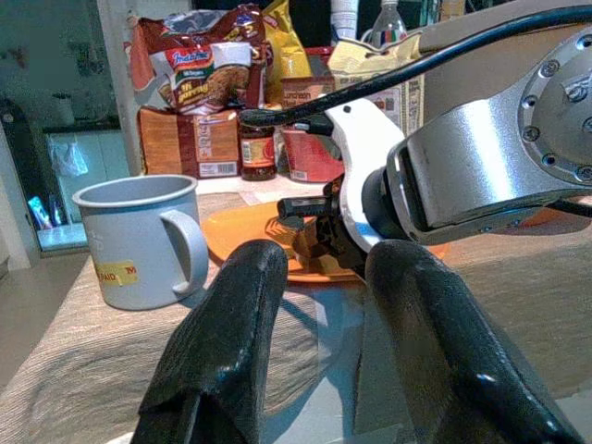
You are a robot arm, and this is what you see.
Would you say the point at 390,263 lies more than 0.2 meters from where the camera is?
Nope
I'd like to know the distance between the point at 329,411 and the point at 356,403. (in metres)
0.024
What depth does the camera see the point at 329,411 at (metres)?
0.323
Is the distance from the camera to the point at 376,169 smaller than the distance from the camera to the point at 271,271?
Nope
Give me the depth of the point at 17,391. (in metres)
0.223
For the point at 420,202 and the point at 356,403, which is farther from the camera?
point at 356,403
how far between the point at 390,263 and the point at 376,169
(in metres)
0.128
